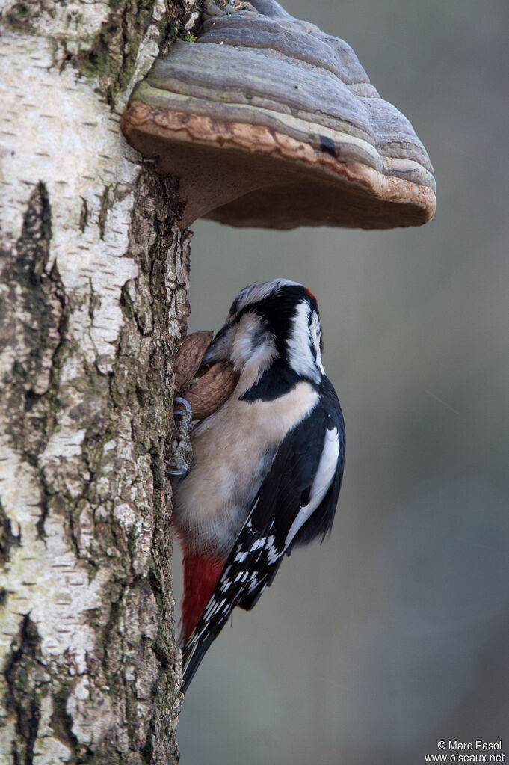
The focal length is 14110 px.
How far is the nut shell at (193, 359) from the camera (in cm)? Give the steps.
Edges: (204, 331), (174, 395)
True size ≈ 3.3 cm
Apparent size = √((204 - 174)² + (395 - 331)²) = 71 px
Depth = focal length × true size / apparent size = 14110 × 3.3 / 71 = 655.8 cm
